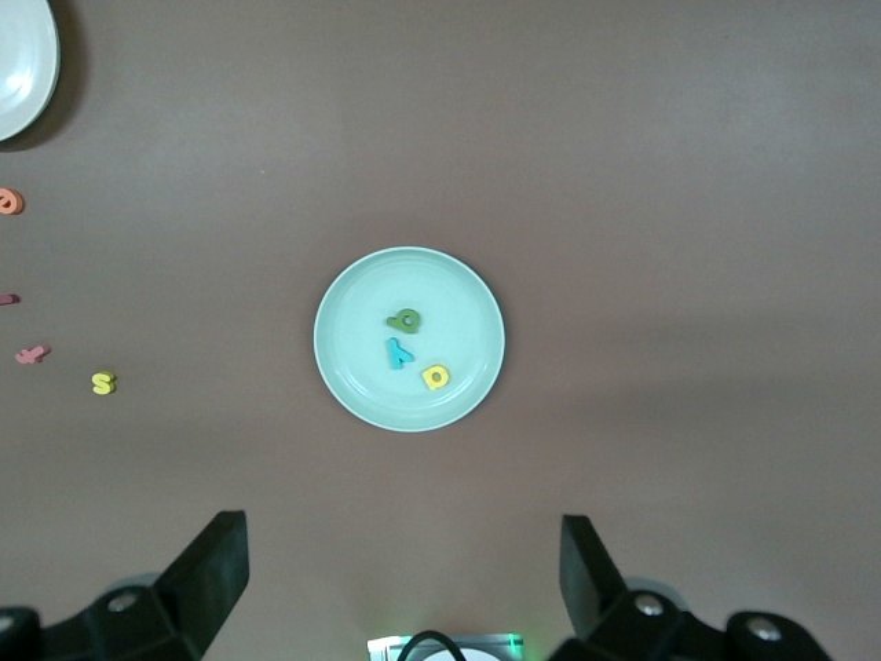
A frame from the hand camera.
So how far away from us is the pale mint-green plate @ (460,333) in this picture? 57.3 centimetres
10 centimetres wide hole, the pale mint-green plate @ (460,333) pass or not
(Y/N) N
